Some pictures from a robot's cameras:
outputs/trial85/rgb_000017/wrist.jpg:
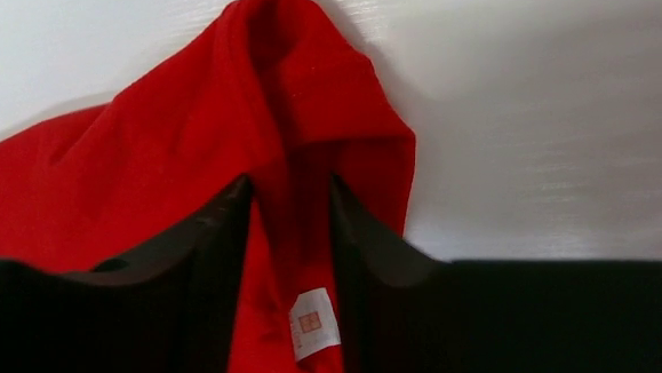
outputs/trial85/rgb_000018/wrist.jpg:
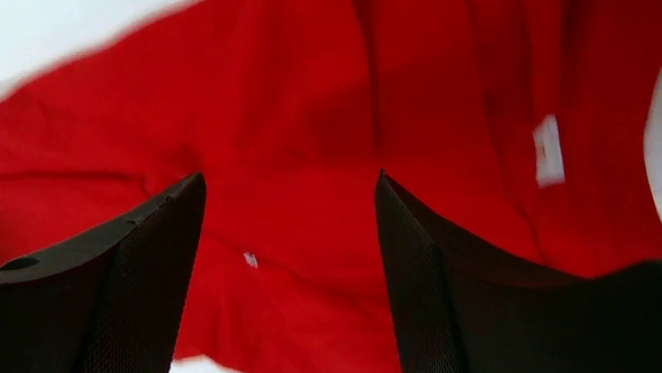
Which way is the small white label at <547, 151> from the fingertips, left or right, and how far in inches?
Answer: My estimate is 3.9 inches right.
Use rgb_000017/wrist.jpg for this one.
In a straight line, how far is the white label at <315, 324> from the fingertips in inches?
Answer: Approximately 2.0 inches.
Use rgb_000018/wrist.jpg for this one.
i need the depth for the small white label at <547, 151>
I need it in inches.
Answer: It's roughly 6.8 inches from the lens.
